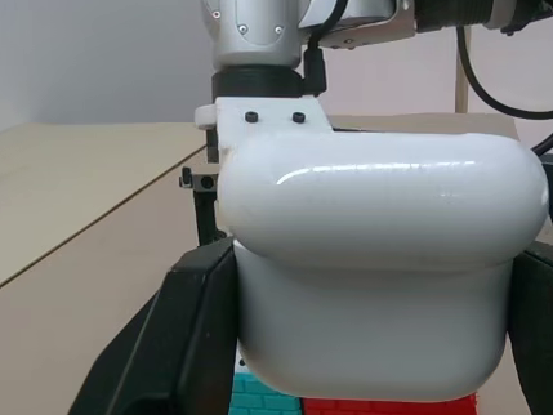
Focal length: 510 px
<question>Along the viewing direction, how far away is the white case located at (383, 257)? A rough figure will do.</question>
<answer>0.08 metres</answer>
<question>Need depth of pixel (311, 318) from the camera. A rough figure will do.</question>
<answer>0.09 metres</answer>
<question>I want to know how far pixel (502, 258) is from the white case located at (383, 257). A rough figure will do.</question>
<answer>0.02 metres</answer>
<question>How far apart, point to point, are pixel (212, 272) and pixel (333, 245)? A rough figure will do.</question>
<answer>0.02 metres</answer>
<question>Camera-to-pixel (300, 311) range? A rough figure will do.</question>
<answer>0.09 metres</answer>
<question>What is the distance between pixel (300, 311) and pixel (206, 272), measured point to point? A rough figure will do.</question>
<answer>0.02 metres</answer>
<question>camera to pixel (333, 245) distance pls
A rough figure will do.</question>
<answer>0.08 metres</answer>
